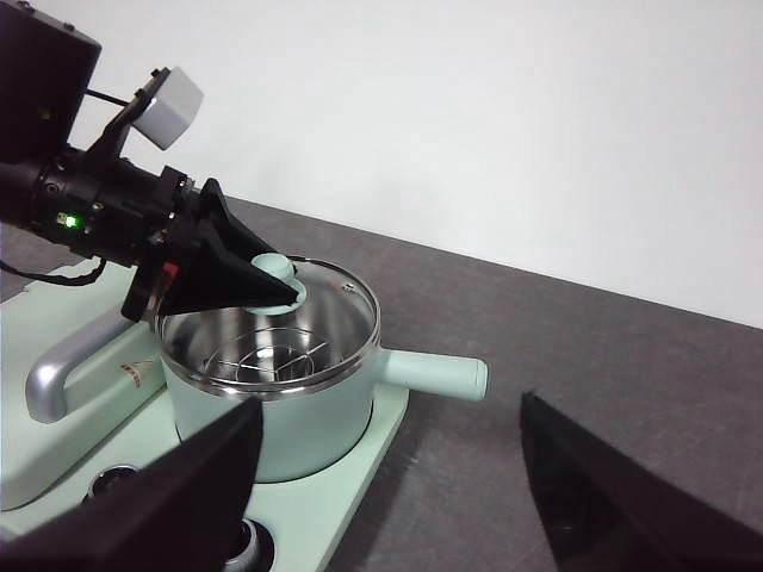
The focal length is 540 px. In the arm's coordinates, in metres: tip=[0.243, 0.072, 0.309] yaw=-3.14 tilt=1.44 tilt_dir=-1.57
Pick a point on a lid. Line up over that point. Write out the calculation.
Lid: pixel (236, 352)
Where the gripper would land: below the picture
Offset right in the picture ~ -0.118 m
Offset up in the picture ~ 0.257 m
Picture right, in the arm's axes = (cos(yaw), sin(yaw)) = (cos(-3.14), sin(-3.14)) = (-1.000, -0.002)
Picture up, in the arm's axes = (-sin(yaw), cos(yaw)) = (0.002, -1.000)
Move = offset right * picture right + offset up * picture up = -0.118 * (-1.000, -0.002) + 0.257 * (0.002, -1.000) = (0.119, -0.257) m
Goal = tip + move = (0.243, 0.072) + (0.119, -0.257) = (0.362, -0.185) m
Length of the move = sqrt(0.119**2 + (-0.257)**2) = 0.283 m
Lined up already (within 0.02 m)? 0.283 >= 0.02, so no
